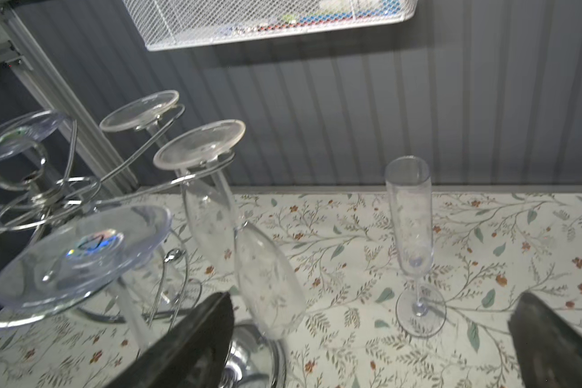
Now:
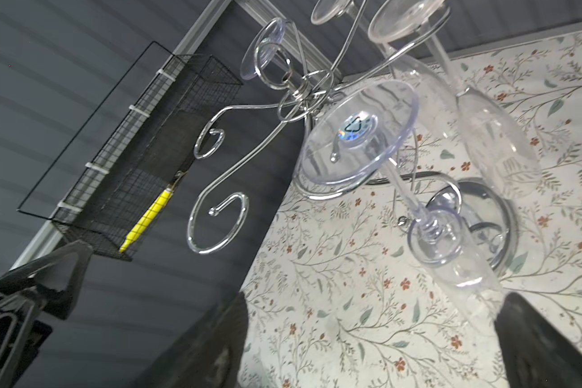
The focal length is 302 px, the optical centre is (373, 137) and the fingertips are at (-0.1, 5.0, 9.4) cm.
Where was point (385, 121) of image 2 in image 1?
[127, 243]
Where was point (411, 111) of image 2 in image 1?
[154, 238]
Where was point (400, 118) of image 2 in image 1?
[142, 242]
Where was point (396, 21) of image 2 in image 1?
[187, 153]
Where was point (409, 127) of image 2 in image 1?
[144, 253]
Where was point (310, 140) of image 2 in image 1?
[29, 253]
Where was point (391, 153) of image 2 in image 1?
[111, 278]
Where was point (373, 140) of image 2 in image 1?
[104, 260]
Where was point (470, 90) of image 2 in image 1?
[248, 225]
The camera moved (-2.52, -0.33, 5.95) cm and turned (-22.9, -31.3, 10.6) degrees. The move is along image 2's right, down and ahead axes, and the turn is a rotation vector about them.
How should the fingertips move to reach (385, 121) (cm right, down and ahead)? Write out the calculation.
Same point in image 1: (127, 243)
Lens distortion: small
Corrected for the turn = (127, 243) rotated by (22.9, 31.3, -10.6) degrees = (346, 127)
Shift in x = 346 - 385 = -39 px
Pixels from centre = 346 - 373 = -27 px
Depth = (focal length * move right - pixels from centre * move ahead) / shift = (302 * (-2.52) - (-27) * 5.95) / (-39) = (-761.04 - (-160.65)) / (-39) = -600.39 / (-39) = 15.4 cm
Right of the camera = (x - centre x) * depth / focal length = (385 - 373) * 15.4 / 302 = 0.6 cm
Down from the camera = (y - centre y) * depth / focal length = (121 - 137) * 15.4 / 302 = -0.8 cm
From the fingertips = (right, down, depth) - fingertips = (0.6, -0.8, 15.4) - (-0.1, 5.0, 9.4) = (0.7, -5.8, 6.0) cm
Between the fingers? no
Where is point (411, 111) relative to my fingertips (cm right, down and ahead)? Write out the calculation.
Same point in image 1: (154, 238)
Lens distortion: small
Corrected for the turn = (154, 238) rotated by (22.9, 31.3, -10.6) degrees = (361, 122)
Shift in x = 361 - 411 = -50 px
Pixels from centre = 361 - 373 = -12 px
Depth = (focal length * move right - pixels from centre * move ahead) / shift = (302 * (-2.52) - (-12) * 5.95) / (-50) = (-761.04 - (-71.4)) / (-50) = -689.64 / (-50) = 13.8 cm
Right of the camera = (x - centre x) * depth / focal length = (411 - 373) * 13.8 / 302 = 1.7 cm
Down from the camera = (y - centre y) * depth / focal length = (111 - 137) * 13.8 / 302 = -1.2 cm
From the fingertips = (right, down, depth) - fingertips = (1.7, -1.2, 13.8) - (-0.1, 5.0, 9.4) = (1.8, -6.2, 4.4) cm
Between the fingers? no
